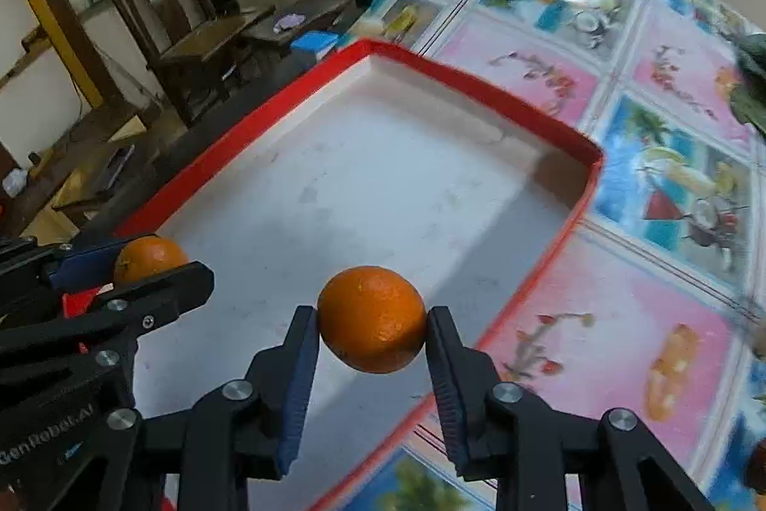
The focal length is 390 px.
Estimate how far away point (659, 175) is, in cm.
19.5
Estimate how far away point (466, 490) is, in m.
0.13
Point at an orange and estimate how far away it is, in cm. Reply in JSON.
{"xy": [372, 316], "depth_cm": 11.0}
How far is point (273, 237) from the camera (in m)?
0.21
